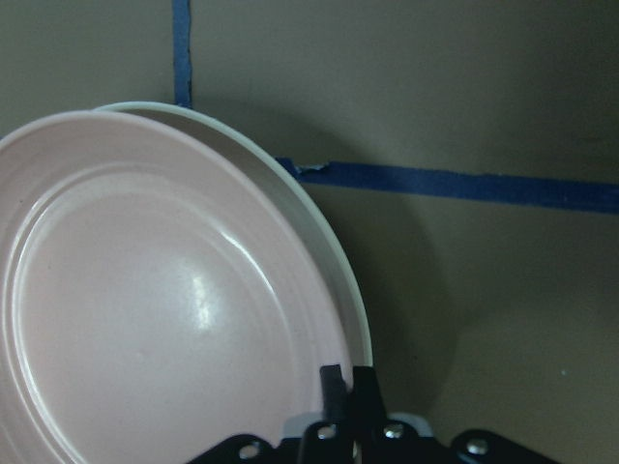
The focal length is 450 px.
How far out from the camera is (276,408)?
0.586ft

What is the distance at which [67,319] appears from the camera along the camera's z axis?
20.6cm

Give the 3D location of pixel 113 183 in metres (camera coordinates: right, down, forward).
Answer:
(-0.082, -0.020, 0.184)

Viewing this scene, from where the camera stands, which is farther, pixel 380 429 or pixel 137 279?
pixel 137 279

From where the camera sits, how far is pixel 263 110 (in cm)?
19.1

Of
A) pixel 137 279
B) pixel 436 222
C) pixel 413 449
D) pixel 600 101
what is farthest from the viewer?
pixel 137 279

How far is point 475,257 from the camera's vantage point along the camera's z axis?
0.170m

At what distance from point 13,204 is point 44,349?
7.0 cm

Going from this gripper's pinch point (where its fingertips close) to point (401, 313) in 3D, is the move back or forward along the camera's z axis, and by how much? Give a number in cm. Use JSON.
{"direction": "forward", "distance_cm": 2.5}

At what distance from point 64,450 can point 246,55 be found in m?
0.203

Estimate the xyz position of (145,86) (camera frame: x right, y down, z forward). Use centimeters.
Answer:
(-8.0, -6.9, 21.3)

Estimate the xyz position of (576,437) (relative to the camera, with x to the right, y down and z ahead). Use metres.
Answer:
(0.100, 0.079, 0.170)

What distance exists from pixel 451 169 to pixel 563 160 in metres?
0.037

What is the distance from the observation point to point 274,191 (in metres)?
0.163

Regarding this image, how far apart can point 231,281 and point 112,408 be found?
88 mm

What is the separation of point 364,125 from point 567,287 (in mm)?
95

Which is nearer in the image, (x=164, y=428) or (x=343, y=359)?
(x=343, y=359)

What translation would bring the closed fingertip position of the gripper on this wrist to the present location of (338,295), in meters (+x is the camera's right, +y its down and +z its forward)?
(-0.003, -0.035, 0.002)

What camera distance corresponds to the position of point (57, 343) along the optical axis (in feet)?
0.687

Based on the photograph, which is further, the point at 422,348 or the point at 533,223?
the point at 422,348

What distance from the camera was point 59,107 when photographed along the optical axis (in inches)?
9.33

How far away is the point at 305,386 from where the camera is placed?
0.173 m

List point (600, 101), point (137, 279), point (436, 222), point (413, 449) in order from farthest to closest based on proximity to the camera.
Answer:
point (137, 279), point (436, 222), point (600, 101), point (413, 449)

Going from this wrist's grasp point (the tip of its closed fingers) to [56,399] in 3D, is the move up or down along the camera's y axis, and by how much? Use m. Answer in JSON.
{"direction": "down", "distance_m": 0.022}

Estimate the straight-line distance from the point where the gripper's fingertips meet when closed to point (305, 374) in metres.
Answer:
0.020

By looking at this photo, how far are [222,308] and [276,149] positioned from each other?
0.233 ft

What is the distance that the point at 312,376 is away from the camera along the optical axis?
17.1 cm
